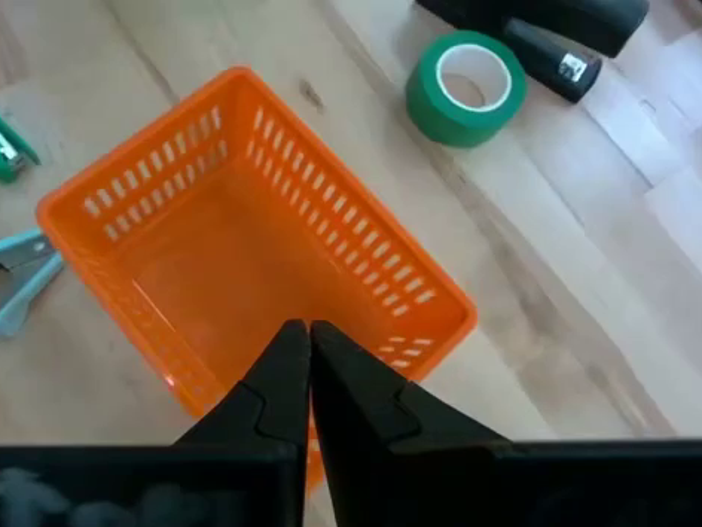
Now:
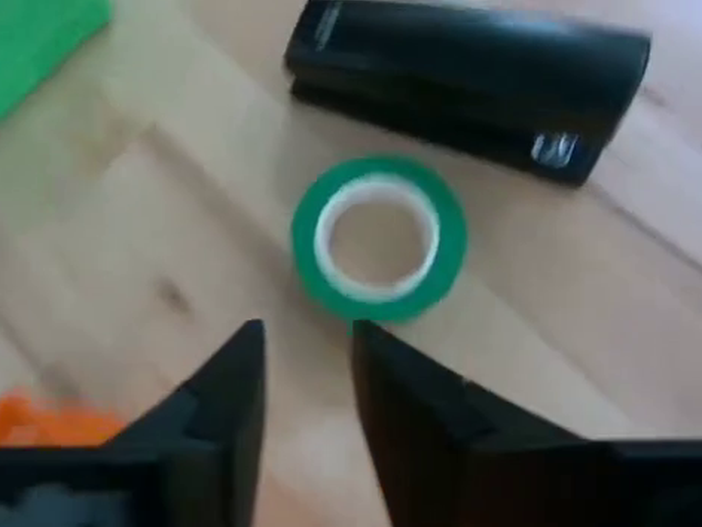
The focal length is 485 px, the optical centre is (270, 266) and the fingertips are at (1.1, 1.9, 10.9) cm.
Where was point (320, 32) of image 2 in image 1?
out of view
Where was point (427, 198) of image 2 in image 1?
[507, 63]
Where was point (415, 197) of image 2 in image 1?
[501, 60]
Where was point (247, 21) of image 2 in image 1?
out of view
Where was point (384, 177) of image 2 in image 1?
[484, 44]
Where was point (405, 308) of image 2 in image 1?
[487, 121]
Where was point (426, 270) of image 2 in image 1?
[502, 101]
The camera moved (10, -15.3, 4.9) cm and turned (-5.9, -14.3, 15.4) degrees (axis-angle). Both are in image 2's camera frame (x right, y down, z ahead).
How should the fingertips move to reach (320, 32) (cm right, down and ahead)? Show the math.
Same point in image 1: out of view, so can't triangulate
Depth by eye ~ 17.3 cm
Right of the camera = (x - centre x) * depth / focal length = (320 - 270) * 17.3 / 485 = 1.8 cm
Down from the camera = (y - centre y) * depth / focal length = (32 - 266) * 17.3 / 485 = -8.3 cm
Offset = (right, down, depth) - fingertips = (1.8, -8.3, 17.3) - (1.1, 1.9, 10.9) = (0.7, -10.2, 6.4) cm
Would closing now pinch that exact spot? no
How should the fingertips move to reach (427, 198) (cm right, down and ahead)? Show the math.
Same point in image 1: (507, 63)
Lens distortion: small
With the camera's turn undone = (507, 63) rotated by (5.9, 14.3, -15.4) degrees = (612, -127)
Parallax in y = -127 - 198 = -325 px
Pixels from centre = -127 - 266 = -393 px
Depth = (focal length * move down - pixels from centre * move ahead) / parallax = (485 * (-15.3) - (-393) * 4.9) / (-325) = (-7420.5 - (-1925.7)) / (-325) = -5494.8 / (-325) = 16.9 cm
Right of the camera = (x - centre x) * depth / focal length = (427 - 270) * 16.9 / 485 = 5.5 cm
Down from the camera = (y - centre y) * depth / focal length = (198 - 266) * 16.9 / 485 = -2.4 cm
Offset = (right, down, depth) - fingertips = (5.5, -2.4, 16.9) - (1.1, 1.9, 10.9) = (4.4, -4.3, 6.0) cm
Would closing now pinch that exact spot? no
